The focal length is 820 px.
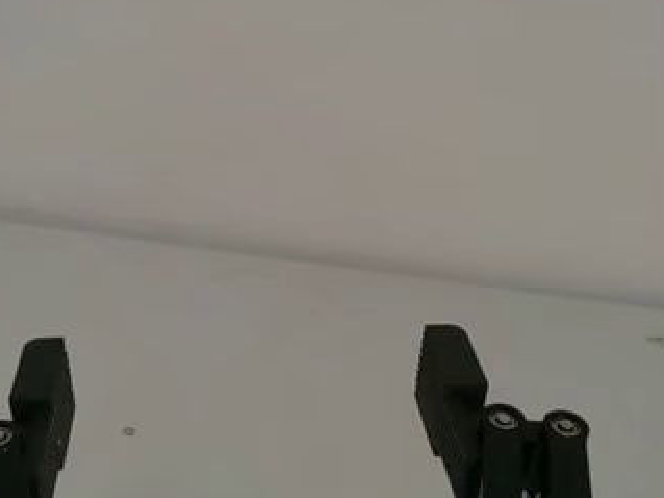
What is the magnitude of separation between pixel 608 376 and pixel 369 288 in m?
0.119

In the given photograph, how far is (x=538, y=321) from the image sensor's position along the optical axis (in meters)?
0.410

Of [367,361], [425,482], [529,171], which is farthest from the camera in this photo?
[529,171]

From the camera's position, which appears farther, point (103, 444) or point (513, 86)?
point (513, 86)

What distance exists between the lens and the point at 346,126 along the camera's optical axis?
0.437 metres

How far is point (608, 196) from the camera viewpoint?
1.417 ft

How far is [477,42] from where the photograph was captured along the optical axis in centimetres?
40.0

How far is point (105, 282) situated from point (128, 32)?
0.134 meters

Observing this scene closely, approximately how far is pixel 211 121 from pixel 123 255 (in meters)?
0.089

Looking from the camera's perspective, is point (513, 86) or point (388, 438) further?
point (513, 86)

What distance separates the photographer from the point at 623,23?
38.4 cm

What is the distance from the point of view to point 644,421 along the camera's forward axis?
354mm

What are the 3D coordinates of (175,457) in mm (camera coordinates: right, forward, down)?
(-63, 325, 84)

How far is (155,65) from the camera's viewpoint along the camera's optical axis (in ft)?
1.433

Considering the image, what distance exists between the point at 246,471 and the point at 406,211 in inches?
7.46

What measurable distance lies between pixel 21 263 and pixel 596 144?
30.5 cm

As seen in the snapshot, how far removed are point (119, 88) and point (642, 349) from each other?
29.5 cm

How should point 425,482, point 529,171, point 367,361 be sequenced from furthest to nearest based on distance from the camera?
point 529,171 > point 367,361 > point 425,482

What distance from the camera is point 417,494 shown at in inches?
12.44

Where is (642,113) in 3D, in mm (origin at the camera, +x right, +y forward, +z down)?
(142, 406, -63)

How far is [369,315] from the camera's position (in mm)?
408

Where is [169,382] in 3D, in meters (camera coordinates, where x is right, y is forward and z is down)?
(-0.073, 0.362, 0.060)
